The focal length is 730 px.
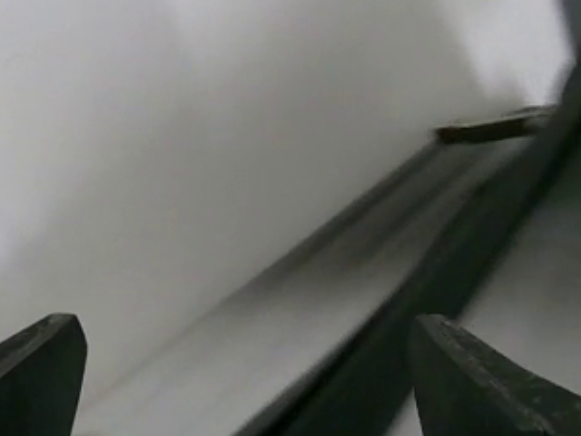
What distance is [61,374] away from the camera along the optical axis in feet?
0.444

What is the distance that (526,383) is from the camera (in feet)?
0.341

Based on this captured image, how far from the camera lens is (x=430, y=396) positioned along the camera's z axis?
0.135m

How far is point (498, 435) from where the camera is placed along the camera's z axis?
0.094m

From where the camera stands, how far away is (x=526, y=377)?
0.351 feet

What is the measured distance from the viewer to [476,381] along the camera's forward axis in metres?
0.105
